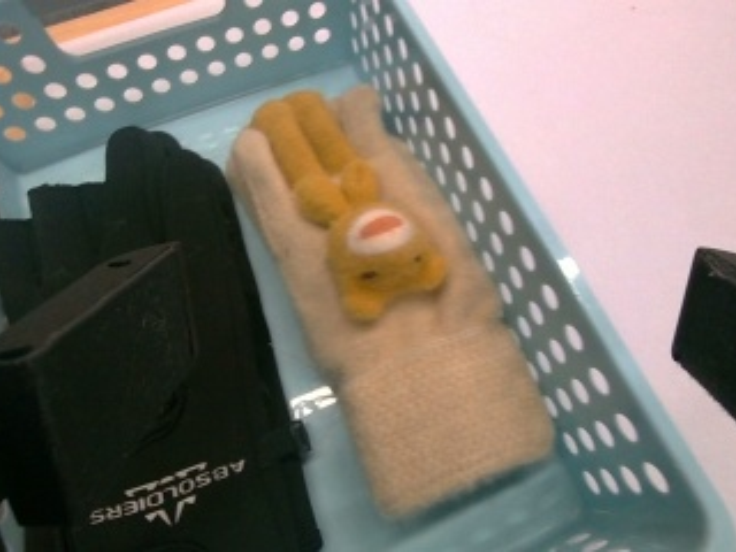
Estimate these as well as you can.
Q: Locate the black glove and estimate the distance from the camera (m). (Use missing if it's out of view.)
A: x=233, y=355, 0.198 meters
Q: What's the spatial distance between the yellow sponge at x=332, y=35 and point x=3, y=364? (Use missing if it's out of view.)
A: missing
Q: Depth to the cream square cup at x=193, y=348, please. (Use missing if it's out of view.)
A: missing
